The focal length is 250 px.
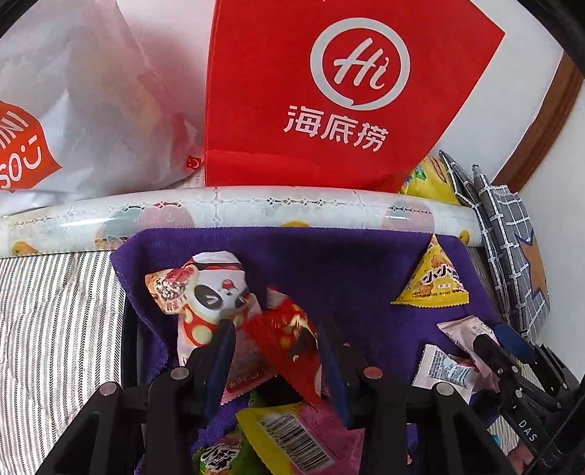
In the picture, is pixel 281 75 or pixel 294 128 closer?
pixel 281 75

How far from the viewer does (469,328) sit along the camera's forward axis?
0.594ft

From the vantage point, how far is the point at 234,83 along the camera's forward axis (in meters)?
0.154

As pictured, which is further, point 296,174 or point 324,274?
point 296,174

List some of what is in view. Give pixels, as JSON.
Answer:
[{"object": "grey-and-white striped quilted bedcover", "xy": [40, 326]}]

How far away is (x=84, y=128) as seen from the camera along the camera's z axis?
0.363 feet

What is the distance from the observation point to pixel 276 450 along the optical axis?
78mm

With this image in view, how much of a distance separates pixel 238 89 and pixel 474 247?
1.277 ft

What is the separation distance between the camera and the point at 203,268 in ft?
0.423

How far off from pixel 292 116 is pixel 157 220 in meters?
0.131

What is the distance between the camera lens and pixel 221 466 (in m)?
0.070

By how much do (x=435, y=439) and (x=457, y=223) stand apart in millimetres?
292

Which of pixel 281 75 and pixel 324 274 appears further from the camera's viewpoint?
pixel 324 274

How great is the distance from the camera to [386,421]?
0.165 ft

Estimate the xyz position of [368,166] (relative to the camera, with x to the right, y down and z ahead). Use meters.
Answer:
(0.077, -0.073, 0.235)

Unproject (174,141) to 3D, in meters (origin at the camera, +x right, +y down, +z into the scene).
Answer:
(-0.111, -0.096, 0.208)

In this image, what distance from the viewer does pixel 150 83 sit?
15.5 cm

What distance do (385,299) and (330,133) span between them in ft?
0.504
